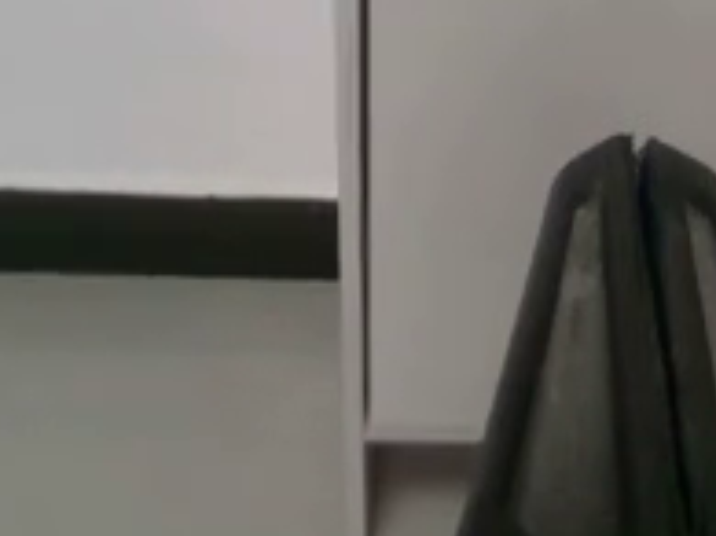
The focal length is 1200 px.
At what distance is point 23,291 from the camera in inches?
37.24

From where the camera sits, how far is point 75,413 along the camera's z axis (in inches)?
34.45

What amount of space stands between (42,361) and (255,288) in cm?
16.0

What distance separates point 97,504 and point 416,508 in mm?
211

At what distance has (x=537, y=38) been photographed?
48.0 centimetres

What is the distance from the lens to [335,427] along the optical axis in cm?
86.2

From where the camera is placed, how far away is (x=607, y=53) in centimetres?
48.5

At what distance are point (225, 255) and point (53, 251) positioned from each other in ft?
0.424

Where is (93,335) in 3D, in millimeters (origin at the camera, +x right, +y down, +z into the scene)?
(-189, 49, 919)

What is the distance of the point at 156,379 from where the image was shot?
2.922ft

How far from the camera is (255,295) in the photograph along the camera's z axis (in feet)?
3.068

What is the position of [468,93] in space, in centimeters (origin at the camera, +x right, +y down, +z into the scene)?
(4.7, -7.3, 49.7)

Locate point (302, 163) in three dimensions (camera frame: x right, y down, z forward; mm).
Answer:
(-37, -79, 903)

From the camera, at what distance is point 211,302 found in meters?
0.932

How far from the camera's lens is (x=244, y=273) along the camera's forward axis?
95.6 centimetres

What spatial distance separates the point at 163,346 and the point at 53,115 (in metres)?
0.184

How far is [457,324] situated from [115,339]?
0.396 metres
